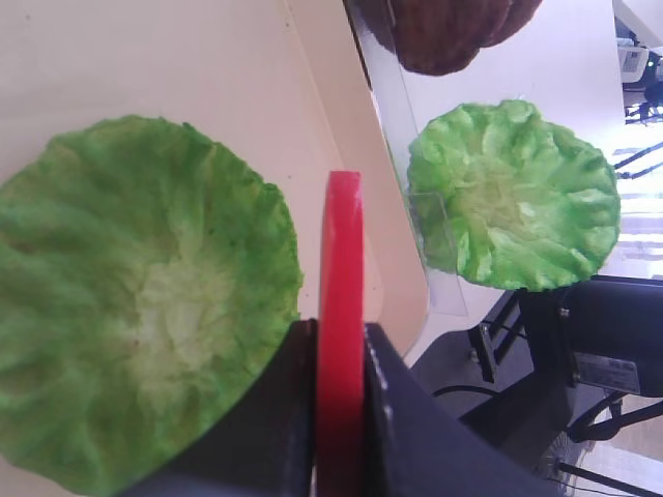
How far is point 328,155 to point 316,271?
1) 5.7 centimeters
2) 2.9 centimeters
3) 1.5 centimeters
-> 1) 5.7 centimeters
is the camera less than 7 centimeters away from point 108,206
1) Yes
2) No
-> 2) No
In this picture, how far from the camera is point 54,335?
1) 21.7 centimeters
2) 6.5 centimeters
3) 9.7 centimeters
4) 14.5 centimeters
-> 4) 14.5 centimeters
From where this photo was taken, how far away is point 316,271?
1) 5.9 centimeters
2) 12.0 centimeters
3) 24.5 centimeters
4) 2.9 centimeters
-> 3) 24.5 centimeters
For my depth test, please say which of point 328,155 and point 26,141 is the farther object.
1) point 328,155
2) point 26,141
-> 1) point 328,155
